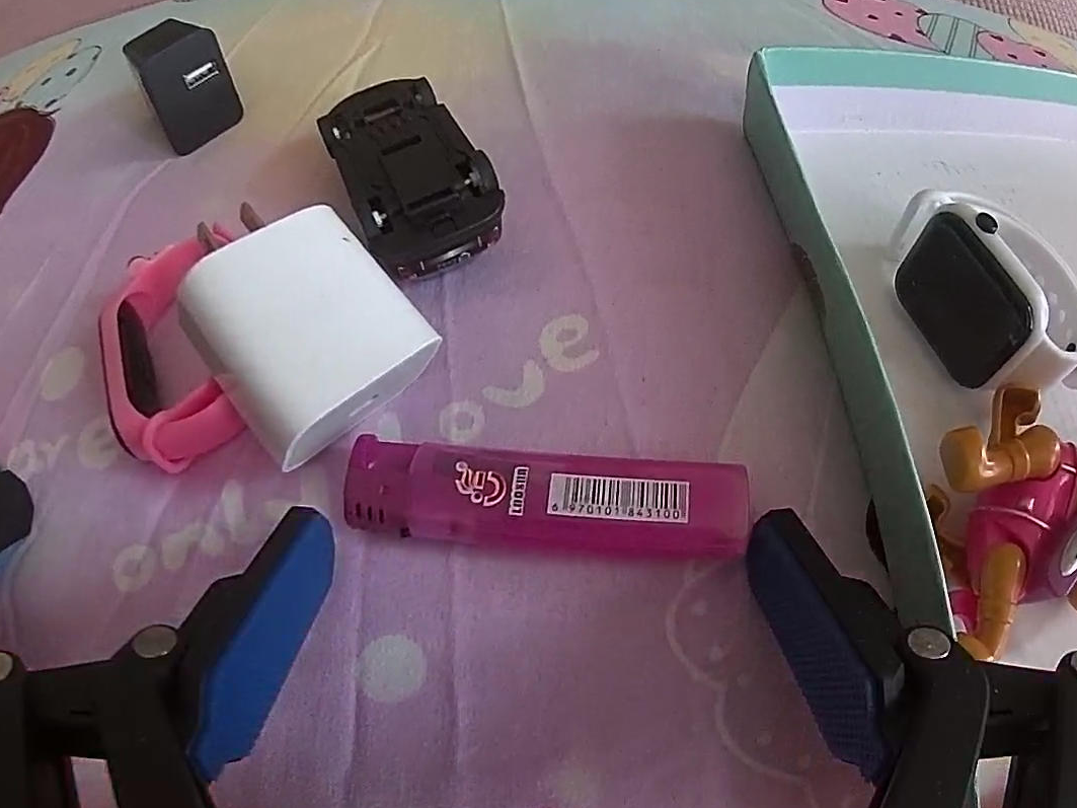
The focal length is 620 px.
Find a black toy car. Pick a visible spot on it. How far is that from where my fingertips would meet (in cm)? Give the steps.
Where the fingertips would meet: at (541, 516), depth ≈ 12.9 cm
Black toy car: at (426, 194), depth ≈ 14.0 cm
Forward = object depth - fingertip depth = 14.0 - 12.9 = 1.1 cm
Right of the fingertips ≈ -2.7 cm
Down from the fingertips ≈ -7.1 cm
Distance = sqrt(forward^2 + right^2 + down^2) = sqrt(1.1^2 + (-2.7)^2 + (-7.1)^2) = 7.7 cm
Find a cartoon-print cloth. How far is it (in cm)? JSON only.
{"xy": [578, 752], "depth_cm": 9.6}
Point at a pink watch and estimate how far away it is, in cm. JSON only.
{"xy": [172, 436], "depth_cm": 12.5}
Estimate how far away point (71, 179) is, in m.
0.195
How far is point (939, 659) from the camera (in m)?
0.064
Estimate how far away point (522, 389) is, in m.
0.139
